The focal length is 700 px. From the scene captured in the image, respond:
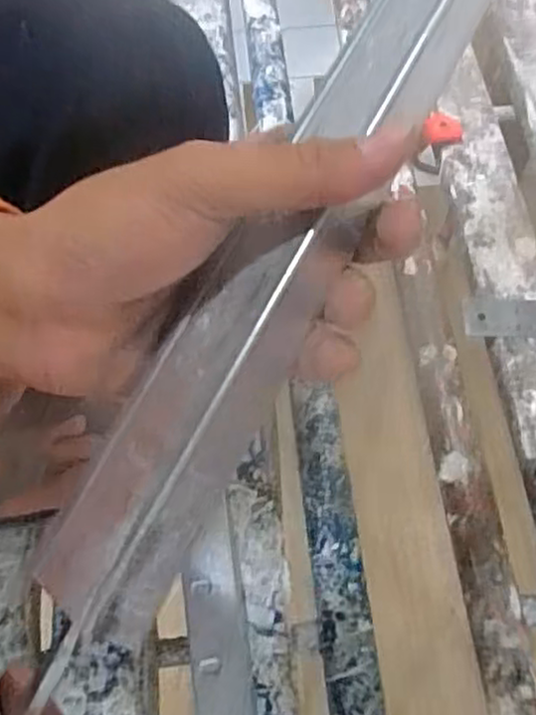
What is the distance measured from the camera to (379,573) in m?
2.265

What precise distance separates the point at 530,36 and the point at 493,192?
225 mm

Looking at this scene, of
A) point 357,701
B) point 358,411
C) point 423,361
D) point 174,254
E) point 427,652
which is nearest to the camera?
point 174,254

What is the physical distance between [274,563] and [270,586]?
16 millimetres

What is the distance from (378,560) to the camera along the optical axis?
7.462 feet

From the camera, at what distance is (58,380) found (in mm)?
227

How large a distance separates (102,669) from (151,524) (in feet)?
1.372

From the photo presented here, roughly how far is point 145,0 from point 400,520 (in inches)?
83.33

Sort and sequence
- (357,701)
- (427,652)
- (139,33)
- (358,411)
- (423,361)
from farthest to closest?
(358,411), (427,652), (423,361), (357,701), (139,33)

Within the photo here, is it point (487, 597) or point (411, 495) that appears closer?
point (487, 597)

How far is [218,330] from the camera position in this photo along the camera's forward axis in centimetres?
20.6

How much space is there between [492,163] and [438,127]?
0.066 metres

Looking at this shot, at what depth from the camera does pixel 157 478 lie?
0.193 meters

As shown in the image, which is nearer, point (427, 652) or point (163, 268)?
point (163, 268)

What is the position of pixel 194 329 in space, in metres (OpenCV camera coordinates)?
(-0.022, -0.009, 0.212)

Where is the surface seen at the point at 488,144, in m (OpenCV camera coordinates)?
(0.226, -0.217, 0.689)

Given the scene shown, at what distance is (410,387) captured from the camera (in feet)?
7.470

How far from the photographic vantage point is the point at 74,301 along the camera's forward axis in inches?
8.23

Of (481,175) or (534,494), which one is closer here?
(534,494)

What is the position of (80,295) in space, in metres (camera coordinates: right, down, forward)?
(-0.055, -0.019, 0.208)

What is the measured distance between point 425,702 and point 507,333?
1754 millimetres

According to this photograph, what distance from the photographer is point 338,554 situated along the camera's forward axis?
22.33 inches

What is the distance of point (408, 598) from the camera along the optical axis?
7.215 feet
